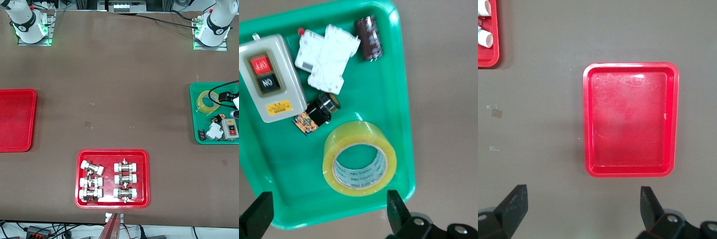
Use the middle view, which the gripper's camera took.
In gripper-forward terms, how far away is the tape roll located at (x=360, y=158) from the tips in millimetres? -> around 173 millimeters
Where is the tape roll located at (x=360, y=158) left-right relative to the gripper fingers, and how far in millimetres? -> right 40 millimeters
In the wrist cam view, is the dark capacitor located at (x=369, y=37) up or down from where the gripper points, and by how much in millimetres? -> up 160 millimeters
